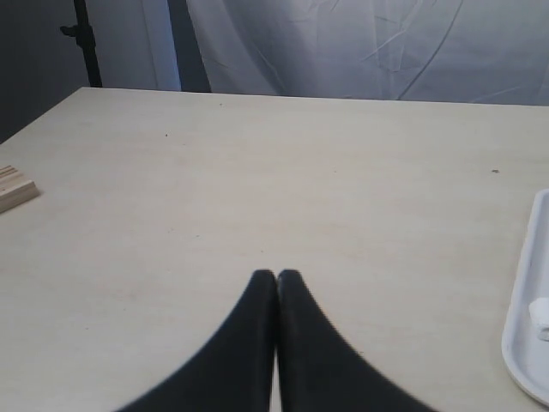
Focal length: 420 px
<question>From the camera, how far is the point at <166, 120>? I need it in inches.</question>
<answer>24.1</answer>
<question>What's the distance to the point at <163, 167> from the camera position? I need it in inches.</question>
<answer>19.9</answer>
<question>Depth reading at the point at <419, 226>? I need it in inches.</question>
<answer>16.0</answer>
<question>How far is the point at <208, 186> from where the picture was taken? I need it in inches.</question>
<answer>18.5</answer>
<question>How far does the camera sit from the point at <355, 309>? I need it in inches.</question>
<answer>12.9</answer>
<question>Does the point at <458, 14> fall at a range of less than 20 inches from the camera? (yes/no)</question>
<answer>No</answer>
